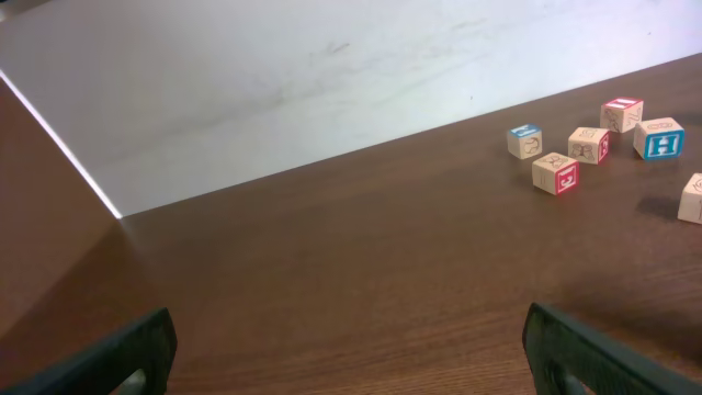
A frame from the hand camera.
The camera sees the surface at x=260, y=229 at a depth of 503 millimeters.
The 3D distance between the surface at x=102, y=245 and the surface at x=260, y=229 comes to 350 millimeters.
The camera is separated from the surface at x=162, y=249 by 544 millimeters.
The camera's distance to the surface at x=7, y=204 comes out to 534 millimeters.
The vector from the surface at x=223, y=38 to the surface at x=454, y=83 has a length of 365 millimeters.
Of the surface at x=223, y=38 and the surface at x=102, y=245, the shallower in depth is the surface at x=223, y=38.
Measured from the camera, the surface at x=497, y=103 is 583 millimeters away.
